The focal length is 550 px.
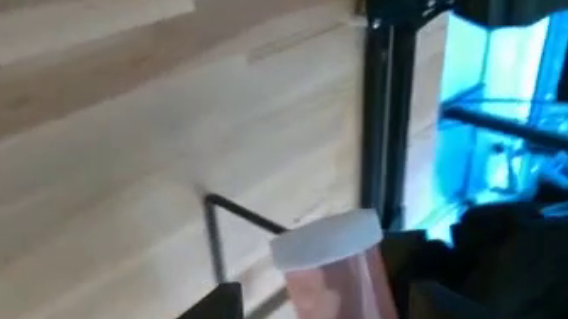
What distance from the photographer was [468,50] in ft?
9.205

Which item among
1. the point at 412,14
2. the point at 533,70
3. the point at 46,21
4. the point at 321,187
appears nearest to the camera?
the point at 46,21

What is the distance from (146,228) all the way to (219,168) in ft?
0.284

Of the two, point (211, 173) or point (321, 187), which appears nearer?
point (211, 173)

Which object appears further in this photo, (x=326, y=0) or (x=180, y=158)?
(x=326, y=0)

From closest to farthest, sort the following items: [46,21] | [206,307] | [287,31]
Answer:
[206,307]
[46,21]
[287,31]

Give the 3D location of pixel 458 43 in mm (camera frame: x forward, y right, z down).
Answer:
(2716, 843, -555)

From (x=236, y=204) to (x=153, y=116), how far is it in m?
0.138

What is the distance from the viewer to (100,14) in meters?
0.372

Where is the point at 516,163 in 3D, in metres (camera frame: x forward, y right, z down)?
(3.517, 1.481, 0.032)

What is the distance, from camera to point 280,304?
37.0 centimetres

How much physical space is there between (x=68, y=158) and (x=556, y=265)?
0.320m

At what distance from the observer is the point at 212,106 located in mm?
470

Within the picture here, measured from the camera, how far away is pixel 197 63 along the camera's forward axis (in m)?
0.445

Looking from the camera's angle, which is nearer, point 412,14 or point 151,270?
point 151,270

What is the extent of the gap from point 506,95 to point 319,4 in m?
3.095

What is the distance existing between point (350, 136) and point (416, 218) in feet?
0.841

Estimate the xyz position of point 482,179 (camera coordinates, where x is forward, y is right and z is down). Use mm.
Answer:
(3543, 1276, 130)

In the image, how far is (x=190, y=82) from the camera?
446 mm

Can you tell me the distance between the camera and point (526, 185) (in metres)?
3.497

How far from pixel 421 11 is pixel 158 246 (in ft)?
1.191

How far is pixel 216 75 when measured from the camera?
1.523 ft

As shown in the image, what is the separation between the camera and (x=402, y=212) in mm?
769
